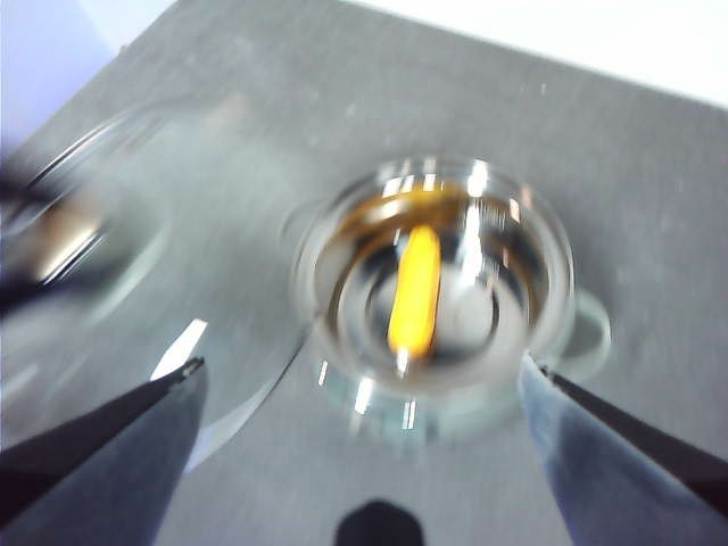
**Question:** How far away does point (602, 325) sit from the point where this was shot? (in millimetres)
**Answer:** Looks like 524mm.

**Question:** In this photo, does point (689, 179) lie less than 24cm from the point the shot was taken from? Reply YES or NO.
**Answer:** NO

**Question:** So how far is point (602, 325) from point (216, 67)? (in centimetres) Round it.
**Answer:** Estimated: 66cm.

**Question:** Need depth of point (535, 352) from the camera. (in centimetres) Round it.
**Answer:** The depth is 39cm.

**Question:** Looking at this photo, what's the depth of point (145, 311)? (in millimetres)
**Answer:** The camera is 609mm from point (145, 311).

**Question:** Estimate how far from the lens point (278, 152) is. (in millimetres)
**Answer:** Roughly 694mm.

